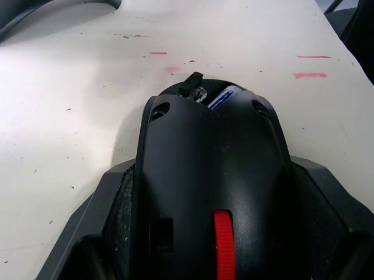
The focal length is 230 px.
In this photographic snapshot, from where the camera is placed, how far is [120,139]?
0.122 m

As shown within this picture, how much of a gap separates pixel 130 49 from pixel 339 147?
0.152m

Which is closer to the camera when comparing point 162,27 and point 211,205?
point 211,205

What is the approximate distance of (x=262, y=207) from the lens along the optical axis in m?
0.075

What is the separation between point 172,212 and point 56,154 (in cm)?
7.9

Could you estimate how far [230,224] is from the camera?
0.226ft

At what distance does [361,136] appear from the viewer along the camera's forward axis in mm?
128

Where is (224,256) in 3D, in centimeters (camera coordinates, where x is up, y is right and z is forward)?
(-3.2, 1.0, 6.3)

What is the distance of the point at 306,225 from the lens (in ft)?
0.236

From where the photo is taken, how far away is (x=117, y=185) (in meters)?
0.068

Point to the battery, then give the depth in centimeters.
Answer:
(223,97), 10.7 centimeters

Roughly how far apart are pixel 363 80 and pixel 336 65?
2.0 centimetres

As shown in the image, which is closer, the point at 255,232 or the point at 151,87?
the point at 255,232

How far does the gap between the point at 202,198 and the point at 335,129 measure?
102 mm

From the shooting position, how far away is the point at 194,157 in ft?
0.266

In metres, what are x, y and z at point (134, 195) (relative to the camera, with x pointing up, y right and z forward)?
(-0.019, -0.018, 0.077)

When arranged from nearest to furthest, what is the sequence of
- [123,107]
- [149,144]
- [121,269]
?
[121,269] < [149,144] < [123,107]

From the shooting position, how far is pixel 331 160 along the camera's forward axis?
0.392 ft
